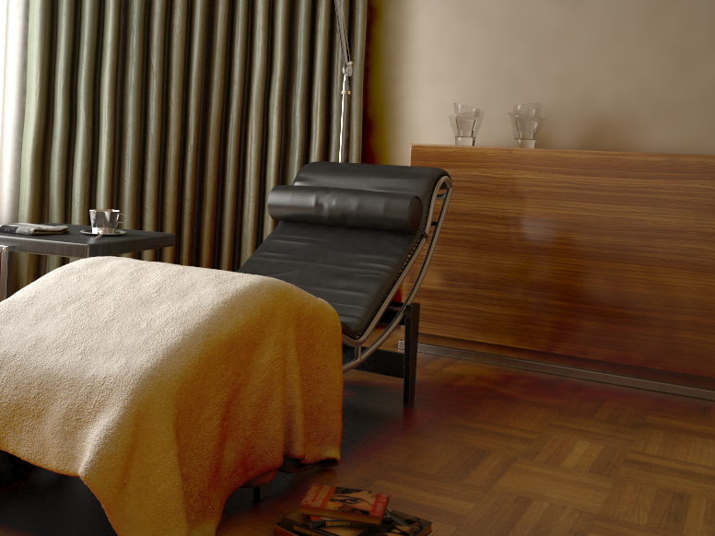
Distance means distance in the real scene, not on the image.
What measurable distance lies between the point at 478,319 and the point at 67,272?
1.87 metres

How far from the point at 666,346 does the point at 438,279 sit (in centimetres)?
93

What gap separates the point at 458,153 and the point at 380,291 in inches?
41.6

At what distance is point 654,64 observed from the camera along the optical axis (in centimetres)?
344

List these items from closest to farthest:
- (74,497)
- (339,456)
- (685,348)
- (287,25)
(74,497) → (339,456) → (685,348) → (287,25)

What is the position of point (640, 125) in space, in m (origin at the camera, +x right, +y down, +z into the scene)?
(1.22, -0.61, 3.50)

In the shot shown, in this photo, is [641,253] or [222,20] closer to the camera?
[641,253]

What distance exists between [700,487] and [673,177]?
1257 millimetres

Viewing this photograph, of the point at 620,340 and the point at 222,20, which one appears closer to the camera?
the point at 620,340

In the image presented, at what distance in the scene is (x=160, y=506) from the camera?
5.20ft

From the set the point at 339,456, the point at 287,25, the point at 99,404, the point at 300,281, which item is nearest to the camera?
the point at 99,404

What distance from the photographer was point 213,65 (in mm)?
3632

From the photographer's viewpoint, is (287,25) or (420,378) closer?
(420,378)

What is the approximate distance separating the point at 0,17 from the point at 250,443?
237 centimetres

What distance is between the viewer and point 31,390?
65.3 inches

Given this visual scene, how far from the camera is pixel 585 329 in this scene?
10.7 feet

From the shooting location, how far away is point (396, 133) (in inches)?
157

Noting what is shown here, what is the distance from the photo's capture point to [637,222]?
312 cm

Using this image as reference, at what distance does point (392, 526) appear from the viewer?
70.3 inches

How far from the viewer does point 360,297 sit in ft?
8.40

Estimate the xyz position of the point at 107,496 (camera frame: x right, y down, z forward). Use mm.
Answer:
(-452, 409, 1518)

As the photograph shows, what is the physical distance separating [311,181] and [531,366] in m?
1.17

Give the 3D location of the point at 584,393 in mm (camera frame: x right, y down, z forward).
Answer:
(831, 455, 3076)
